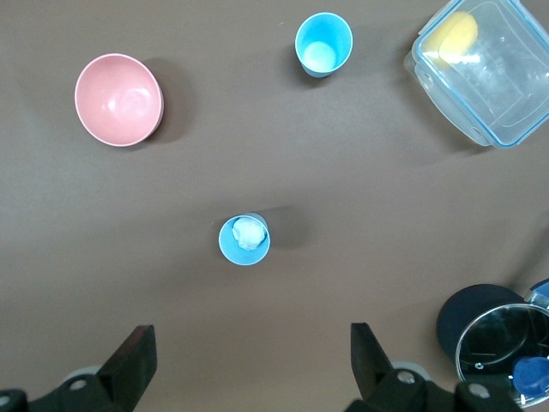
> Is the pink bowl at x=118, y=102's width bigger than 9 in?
no
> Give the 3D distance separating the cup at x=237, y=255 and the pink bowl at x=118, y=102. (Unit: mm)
Straight line: 316 mm.
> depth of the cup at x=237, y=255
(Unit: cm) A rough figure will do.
The cup at x=237, y=255 sits about 54 cm away.
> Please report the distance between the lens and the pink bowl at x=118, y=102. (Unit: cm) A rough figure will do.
The camera is 54 cm from the pink bowl at x=118, y=102.
